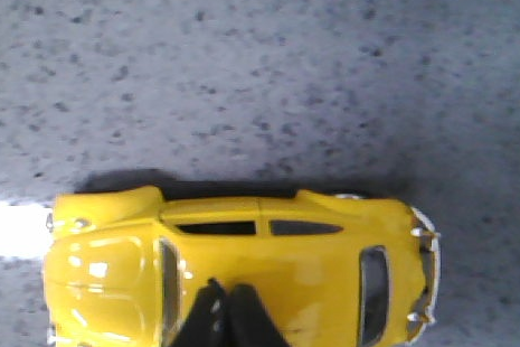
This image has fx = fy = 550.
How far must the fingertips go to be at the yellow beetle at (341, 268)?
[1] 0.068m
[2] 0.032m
2
